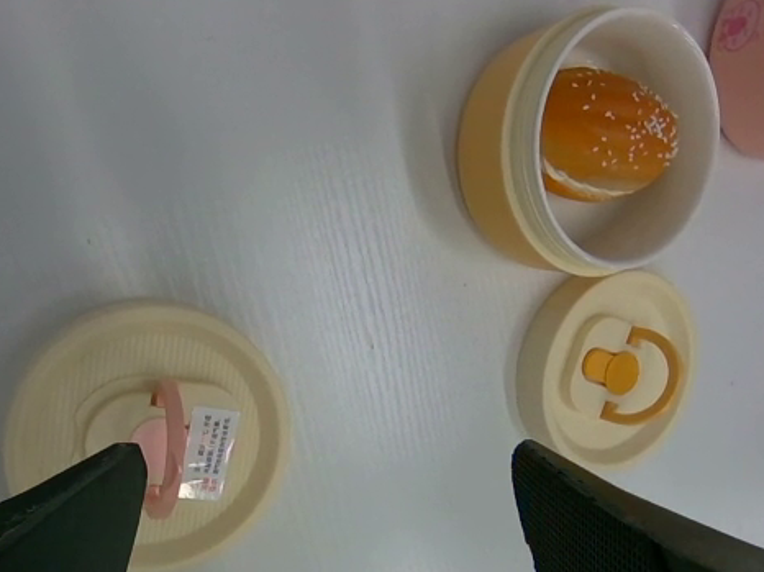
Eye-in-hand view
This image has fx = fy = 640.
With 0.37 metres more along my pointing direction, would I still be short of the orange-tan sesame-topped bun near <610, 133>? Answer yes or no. no
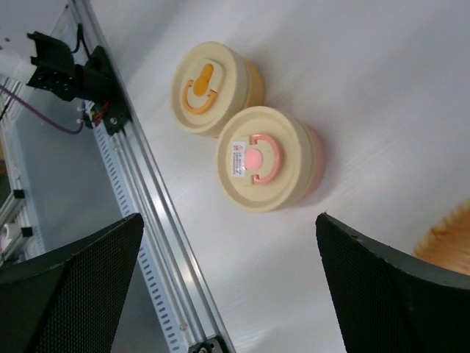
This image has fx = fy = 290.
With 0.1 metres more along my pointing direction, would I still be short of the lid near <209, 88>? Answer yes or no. yes
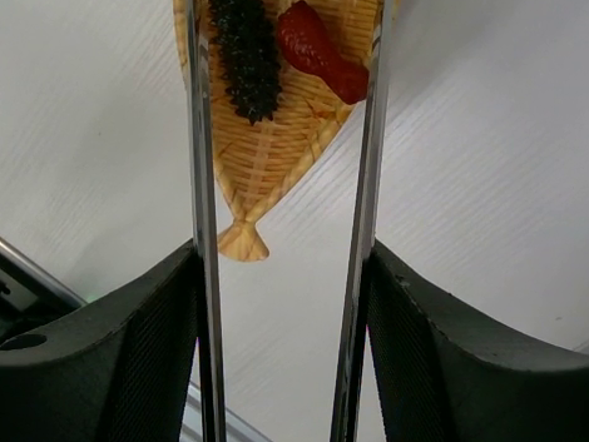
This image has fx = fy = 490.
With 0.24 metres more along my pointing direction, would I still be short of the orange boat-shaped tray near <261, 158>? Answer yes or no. no
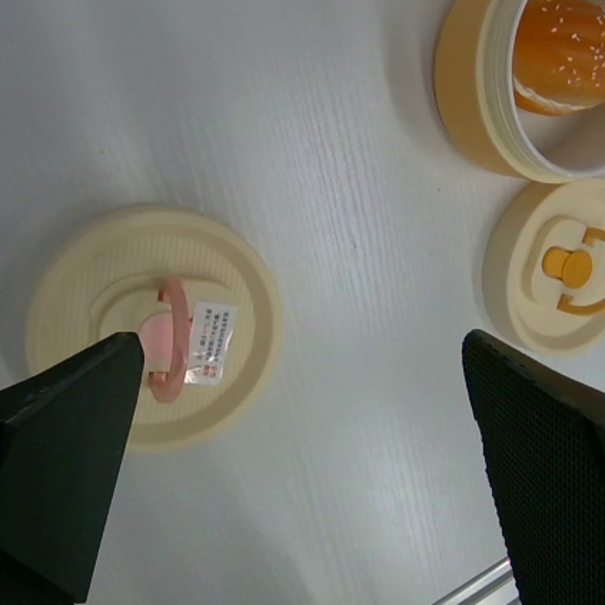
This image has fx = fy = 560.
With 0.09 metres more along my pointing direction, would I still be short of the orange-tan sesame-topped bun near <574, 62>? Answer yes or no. yes
